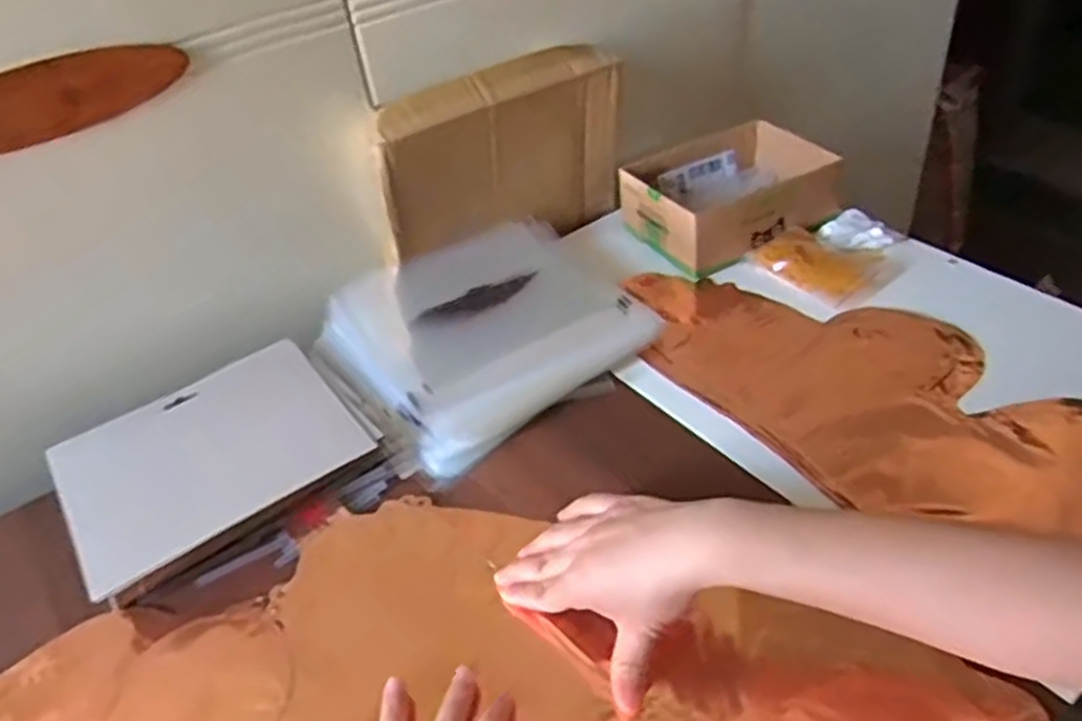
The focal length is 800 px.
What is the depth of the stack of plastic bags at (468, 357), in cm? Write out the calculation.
Edges: (366, 415), (592, 264)
Physical size ≈ 23.9 cm
Apparent size = √((592 - 366)² + (415 - 264)²) = 272 px
Distance = focal length × physical size / apparent size = 800 × 23.9 / 272 = 70.3 cm
